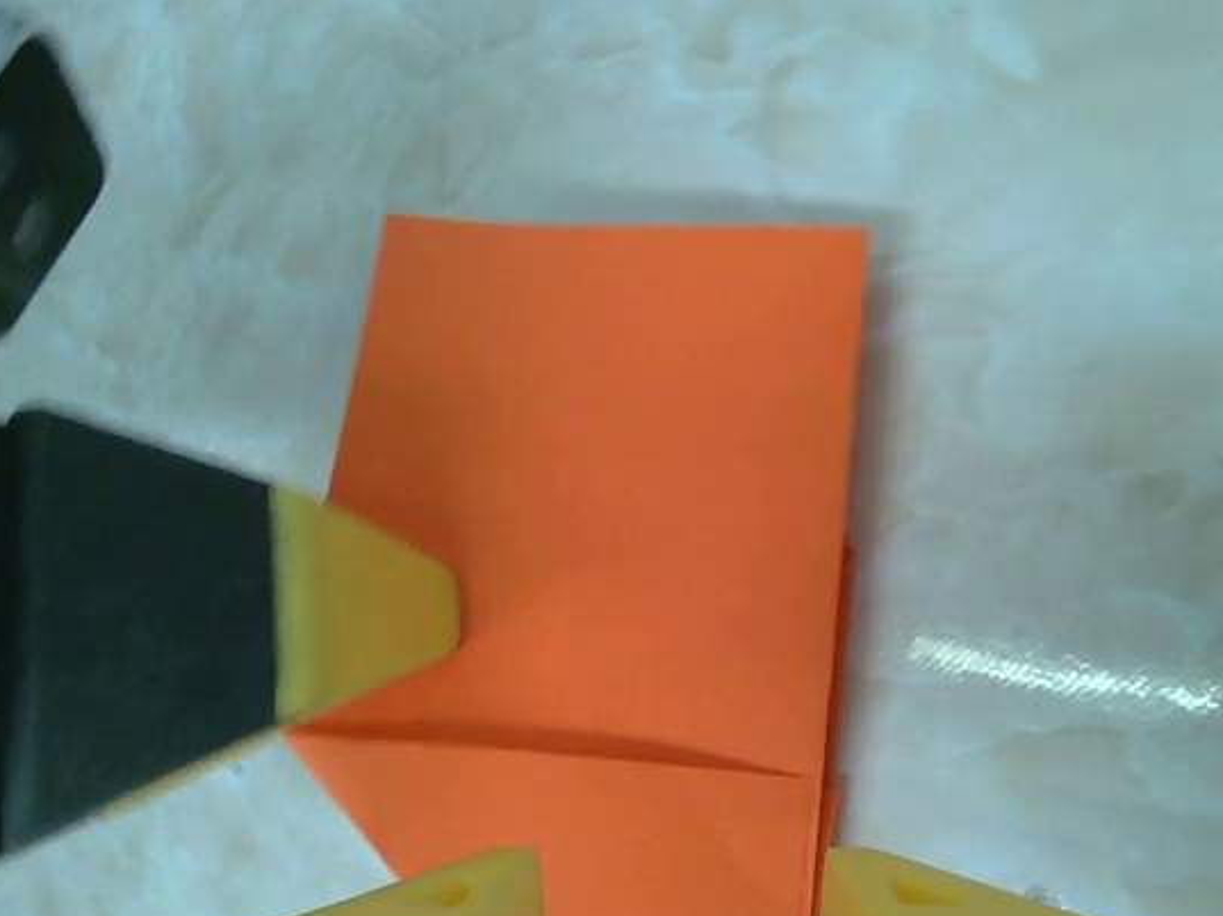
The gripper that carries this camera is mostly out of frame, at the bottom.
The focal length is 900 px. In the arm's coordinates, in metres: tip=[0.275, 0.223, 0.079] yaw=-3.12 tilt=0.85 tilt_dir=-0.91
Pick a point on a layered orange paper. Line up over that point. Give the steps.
Layered orange paper: pixel (604, 415)
Going straight down, the gripper lands at: (921, 826)
Gap right in the image ≈ -0.047 m
Gap up in the image ≈ 0.076 m
Image right, in the arm's axes = (cos(yaw), sin(yaw)) = (cos(-3.12), sin(-3.12)) = (-1.000, -0.022)
Image up, in the arm's axes = (-sin(yaw), cos(yaw)) = (0.022, -1.000)
Move = gap right · image right + gap up · image up = -0.047 · (-1.000, -0.022) + 0.076 · (0.022, -1.000) = (0.049, -0.075) m
New position = tip + move = (0.275, 0.223) + (0.049, -0.075) = (0.324, 0.148) m
Length of the move = √(0.049² + (-0.075)²) = 0.090 m
Lined up already (within 0.02 m)? 0.090 ≥ 0.02, so no
